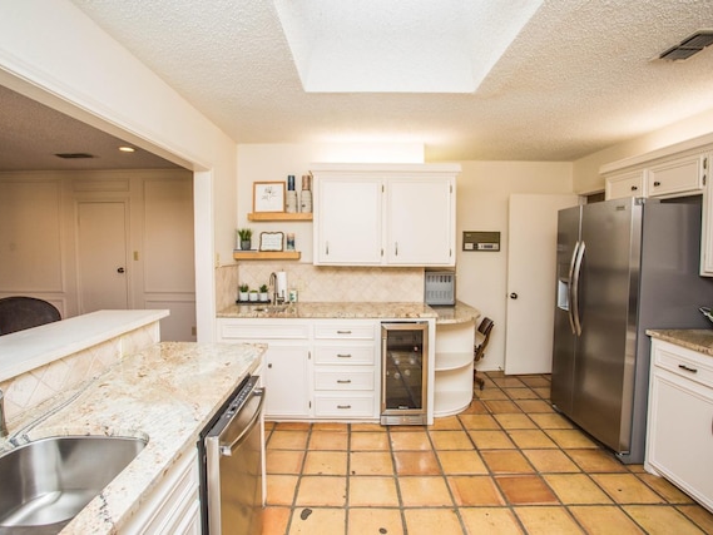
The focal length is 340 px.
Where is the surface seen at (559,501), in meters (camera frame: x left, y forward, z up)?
(-1.17, 1.97, -1.35)

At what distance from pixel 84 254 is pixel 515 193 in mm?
5226

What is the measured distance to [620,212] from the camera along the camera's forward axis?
2267 millimetres

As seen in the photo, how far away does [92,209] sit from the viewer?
4.12m

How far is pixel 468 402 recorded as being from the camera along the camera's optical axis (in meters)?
3.08

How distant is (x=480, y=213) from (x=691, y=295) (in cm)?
202

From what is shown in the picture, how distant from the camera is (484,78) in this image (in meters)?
1.95

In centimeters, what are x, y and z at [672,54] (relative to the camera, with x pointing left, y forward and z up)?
(-160, 173, 108)

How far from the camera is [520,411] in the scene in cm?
301

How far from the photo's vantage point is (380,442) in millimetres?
2528

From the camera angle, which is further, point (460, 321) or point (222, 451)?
point (460, 321)

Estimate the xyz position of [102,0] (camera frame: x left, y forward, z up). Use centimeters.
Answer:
(103, 135, 108)

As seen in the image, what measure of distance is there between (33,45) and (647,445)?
3.80 metres

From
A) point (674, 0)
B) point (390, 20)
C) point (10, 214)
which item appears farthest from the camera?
point (10, 214)

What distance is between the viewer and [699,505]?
1.94m

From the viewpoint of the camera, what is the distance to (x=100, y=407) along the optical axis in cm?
117

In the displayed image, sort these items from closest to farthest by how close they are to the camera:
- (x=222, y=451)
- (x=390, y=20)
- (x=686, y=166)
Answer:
(x=222, y=451) → (x=390, y=20) → (x=686, y=166)

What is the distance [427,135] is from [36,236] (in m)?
4.78

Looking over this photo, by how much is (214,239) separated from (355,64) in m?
1.69

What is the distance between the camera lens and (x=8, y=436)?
3.25 feet

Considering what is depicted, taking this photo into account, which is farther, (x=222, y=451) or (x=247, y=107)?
(x=247, y=107)

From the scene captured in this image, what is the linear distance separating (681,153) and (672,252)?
2.24 ft

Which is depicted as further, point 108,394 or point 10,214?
point 10,214
